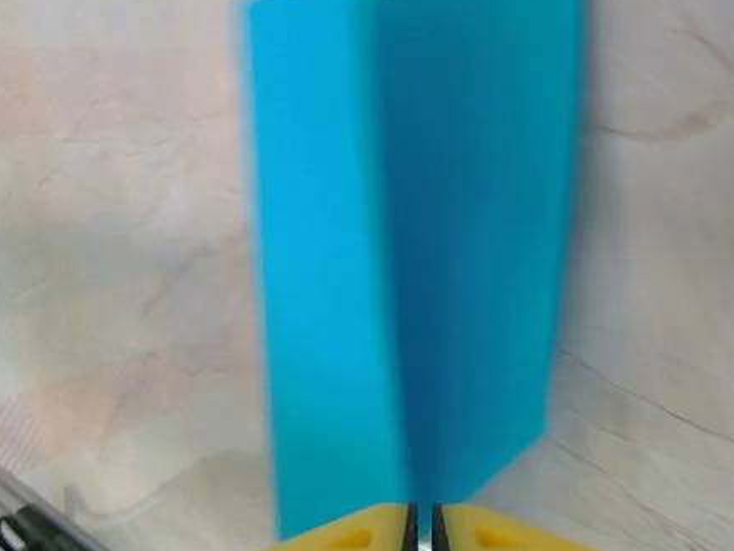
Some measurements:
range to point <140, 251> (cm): 28.3
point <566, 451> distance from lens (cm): 15.5
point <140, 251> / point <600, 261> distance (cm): 20.5
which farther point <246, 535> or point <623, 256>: point <246, 535>
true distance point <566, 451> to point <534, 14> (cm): 9.8
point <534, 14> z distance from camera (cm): 12.5
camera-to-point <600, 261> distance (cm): 13.7
